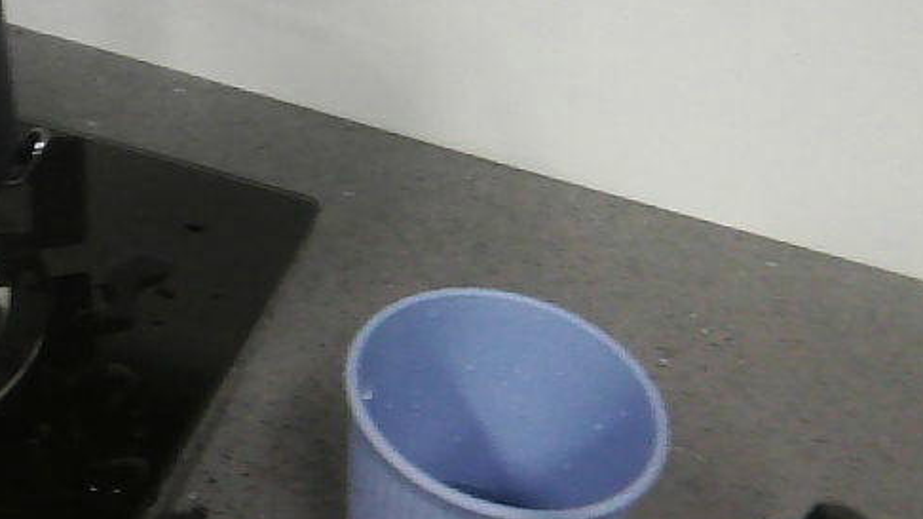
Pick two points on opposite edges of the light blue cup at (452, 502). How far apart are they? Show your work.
True span ~ 7.3 cm
Endpoints: (349, 503), (636, 501)
Apparent span = sqrt((636 - 349)**2 + (503 - 501)**2) = 287 px
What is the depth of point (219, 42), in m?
0.520
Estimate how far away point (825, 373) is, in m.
0.489
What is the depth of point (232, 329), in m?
0.391
